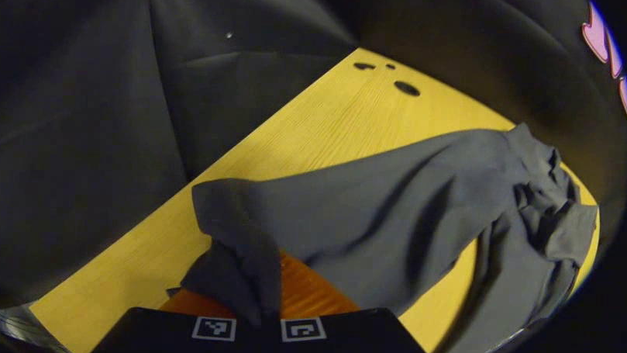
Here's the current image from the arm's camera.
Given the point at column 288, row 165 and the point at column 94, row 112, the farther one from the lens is the point at column 94, row 112.
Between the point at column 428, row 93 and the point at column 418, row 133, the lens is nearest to the point at column 418, row 133.
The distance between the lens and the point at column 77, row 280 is 13.1 centimetres.
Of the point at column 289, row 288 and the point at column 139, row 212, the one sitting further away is the point at column 139, row 212.
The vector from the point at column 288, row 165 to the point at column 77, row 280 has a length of 26.1 centimetres.
